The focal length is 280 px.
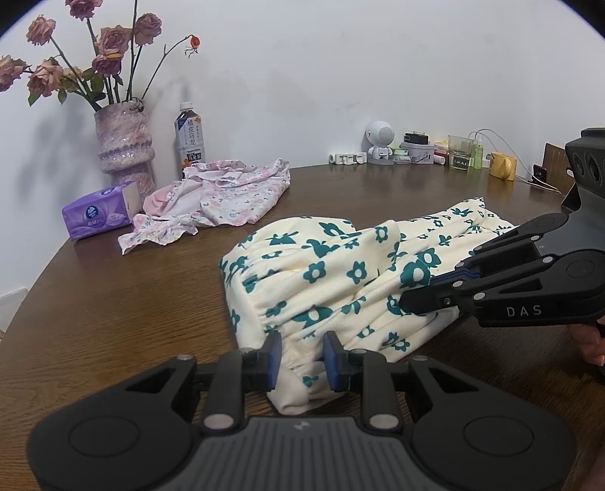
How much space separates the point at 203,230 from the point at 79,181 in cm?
49.2

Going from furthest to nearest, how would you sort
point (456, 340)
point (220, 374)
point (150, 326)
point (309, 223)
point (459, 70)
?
point (459, 70) > point (309, 223) > point (150, 326) > point (456, 340) > point (220, 374)

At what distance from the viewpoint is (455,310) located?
19.1 cm

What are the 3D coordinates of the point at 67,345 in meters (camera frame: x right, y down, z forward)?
(-0.214, 0.066, 0.182)

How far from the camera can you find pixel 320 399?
0.147 m

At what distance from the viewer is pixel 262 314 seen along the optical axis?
16.6 cm

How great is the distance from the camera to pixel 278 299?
0.553 feet

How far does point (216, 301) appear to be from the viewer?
0.236 metres

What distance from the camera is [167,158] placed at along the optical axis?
0.603 metres

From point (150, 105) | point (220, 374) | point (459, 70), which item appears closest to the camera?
point (220, 374)

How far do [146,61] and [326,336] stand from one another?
2.424 ft

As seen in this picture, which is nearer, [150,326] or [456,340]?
[456,340]

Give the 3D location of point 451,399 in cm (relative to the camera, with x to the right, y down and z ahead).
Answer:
(4.0, 3.4, 6.2)

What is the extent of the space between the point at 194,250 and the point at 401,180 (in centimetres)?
47.6

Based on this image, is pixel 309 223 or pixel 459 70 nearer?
pixel 309 223

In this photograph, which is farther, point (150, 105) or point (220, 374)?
point (150, 105)

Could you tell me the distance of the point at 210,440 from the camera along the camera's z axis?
50mm

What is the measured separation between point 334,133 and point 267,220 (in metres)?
0.491

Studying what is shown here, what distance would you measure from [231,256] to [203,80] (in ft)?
1.930

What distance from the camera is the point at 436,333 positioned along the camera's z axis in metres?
0.184

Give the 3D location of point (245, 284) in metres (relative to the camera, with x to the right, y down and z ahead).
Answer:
(-0.036, 0.007, 0.177)

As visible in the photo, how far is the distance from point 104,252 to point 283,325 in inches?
13.26

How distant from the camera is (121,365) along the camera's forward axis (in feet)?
0.562
